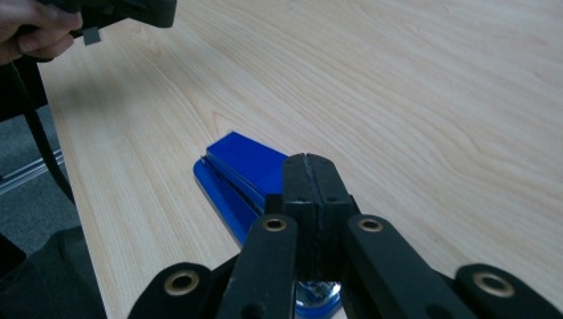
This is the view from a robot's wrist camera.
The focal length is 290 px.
Q1. Guess how far the spot at x=546, y=55 is from the lens. Give it in cm. Round it.
A1. approx. 26 cm

Q2. For this image, determine the depth of the spot at x=519, y=15. Give it in cm. Round it.
A2. approx. 30 cm

Q3. Give me the depth of the spot at x=73, y=235. Give it in cm. Round it.
A3. approx. 29 cm

Q4. How far is it from the spot at x=218, y=229 over to the spot at x=73, y=235 (cm)? Round it.
A4. approx. 20 cm

